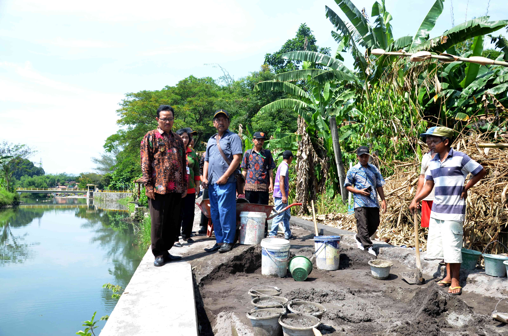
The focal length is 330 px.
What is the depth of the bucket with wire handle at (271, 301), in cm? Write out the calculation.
Edges: (251, 303), (288, 300)
Actual size ≈ 33.5 cm
Apparent size = √((288 - 251)² + (303 - 300)²) = 37 px
Depth = focal length × actual size / apparent size = 330 × 33.5 / 37 = 298.8 cm
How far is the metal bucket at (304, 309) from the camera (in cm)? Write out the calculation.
Edges: (288, 304), (325, 312)
Actual size ≈ 32.8 cm
Apparent size = √((325 - 288)² + (312 - 304)²) = 38 px
Depth = focal length × actual size / apparent size = 330 × 32.8 / 38 = 284.8 cm
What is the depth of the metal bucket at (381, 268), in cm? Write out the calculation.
Edges: (368, 263), (392, 263)
Actual size ≈ 31.7 cm
Apparent size = 392 - 368 = 24 px
Depth = focal length × actual size / apparent size = 330 × 31.7 / 24 = 435.9 cm
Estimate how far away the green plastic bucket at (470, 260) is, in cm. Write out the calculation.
Edges: (471, 249), (471, 269)
Actual size ≈ 24.8 cm
Apparent size = 269 - 249 = 20 px
Depth = focal length × actual size / apparent size = 330 × 24.8 / 20 = 409.2 cm
